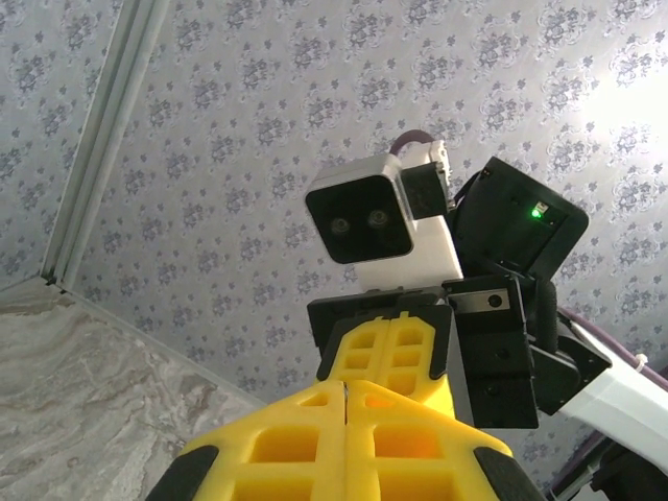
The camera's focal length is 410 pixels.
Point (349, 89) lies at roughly 61.1 centimeters from the camera.
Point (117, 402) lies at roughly 59.8 centimeters from the camera.
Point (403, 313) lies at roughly 17.2 centimeters from the camera.
